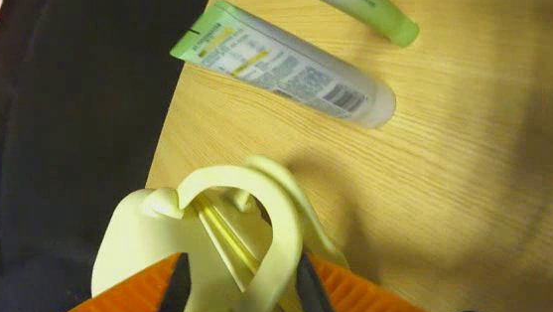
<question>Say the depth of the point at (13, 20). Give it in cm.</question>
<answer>33.2 cm</answer>
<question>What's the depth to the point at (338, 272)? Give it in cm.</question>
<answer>12.1 cm</answer>
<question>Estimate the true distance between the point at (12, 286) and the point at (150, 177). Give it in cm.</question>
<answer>47.7 cm</answer>
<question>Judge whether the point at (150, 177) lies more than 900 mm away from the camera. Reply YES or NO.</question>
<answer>NO</answer>
